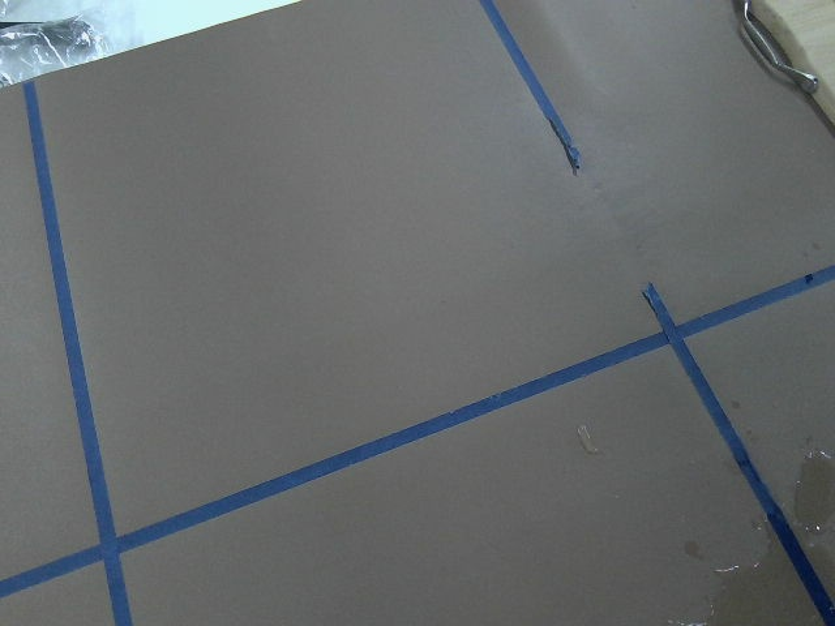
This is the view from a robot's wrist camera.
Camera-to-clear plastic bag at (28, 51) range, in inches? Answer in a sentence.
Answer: The photo places the clear plastic bag at (28, 51) at a depth of 24.5 inches.
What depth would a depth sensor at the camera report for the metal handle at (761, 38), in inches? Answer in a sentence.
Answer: In camera coordinates, the metal handle at (761, 38) has a depth of 20.4 inches.
